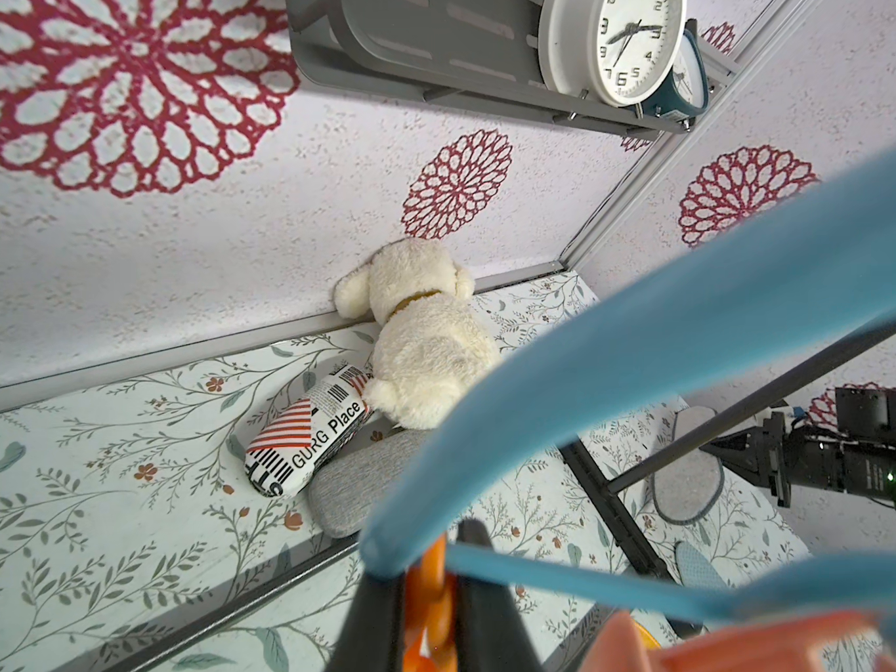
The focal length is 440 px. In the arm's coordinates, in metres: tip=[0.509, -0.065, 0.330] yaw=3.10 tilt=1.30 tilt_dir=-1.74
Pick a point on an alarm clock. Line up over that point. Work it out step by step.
Alarm clock: at (614, 8)
Going straight down, the gripper lands at: (442, 544)
Gap right in the picture ~ 0.111 m
Gap up in the picture ~ 0.344 m
Picture right, in the arm's axes = (cos(yaw), sin(yaw)) = (cos(3.10), sin(3.10)) = (-0.999, 0.042)
Picture up, in the arm's axes = (-sin(yaw), cos(yaw)) = (-0.042, -0.999)
Move = gap right * picture right + gap up * picture up = 0.111 * (-0.999, 0.042) + 0.344 * (-0.042, -0.999) = (-0.125, -0.339) m
New position = tip + move = (0.509, -0.065) + (-0.125, -0.339) = (0.384, -0.404) m
Length of the move = sqrt((-0.125)**2 + (-0.339)**2) = 0.361 m
Lined up already (within 0.02 m)? 0.361 >= 0.02, so no
